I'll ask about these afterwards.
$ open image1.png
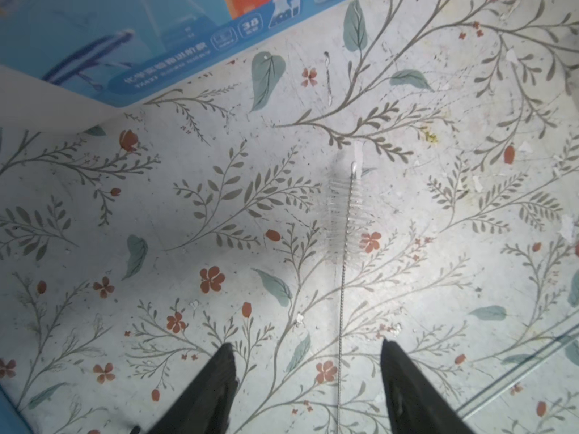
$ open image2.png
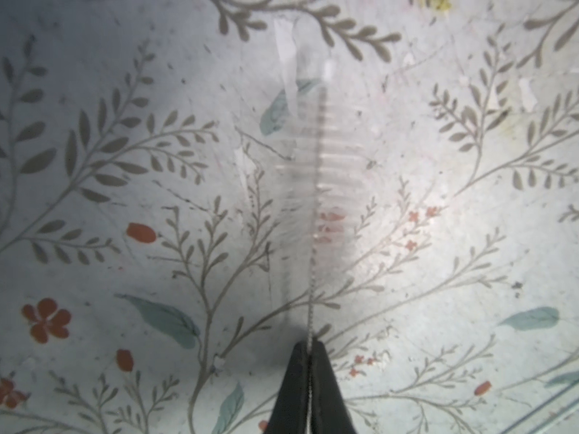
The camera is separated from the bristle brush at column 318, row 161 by 3.1 inches.
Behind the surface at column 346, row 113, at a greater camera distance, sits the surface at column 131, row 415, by 1.1 inches.
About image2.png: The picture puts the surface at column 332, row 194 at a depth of 3.2 inches.
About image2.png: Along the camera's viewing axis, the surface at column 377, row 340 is 3.8 inches out.
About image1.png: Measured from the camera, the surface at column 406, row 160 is 5.8 inches away.
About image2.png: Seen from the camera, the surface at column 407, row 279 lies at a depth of 3.5 inches.
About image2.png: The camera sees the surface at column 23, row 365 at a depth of 3.9 inches.
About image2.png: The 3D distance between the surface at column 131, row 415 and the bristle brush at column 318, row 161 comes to 4.7 inches.
